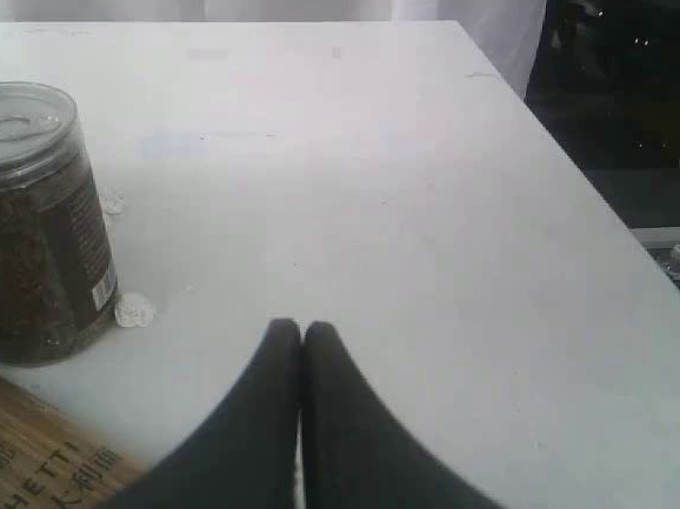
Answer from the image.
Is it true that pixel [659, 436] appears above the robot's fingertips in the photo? No
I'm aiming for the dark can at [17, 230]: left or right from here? Left
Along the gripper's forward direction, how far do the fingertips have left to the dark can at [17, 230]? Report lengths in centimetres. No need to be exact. 13 cm
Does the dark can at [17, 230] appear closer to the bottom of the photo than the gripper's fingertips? No
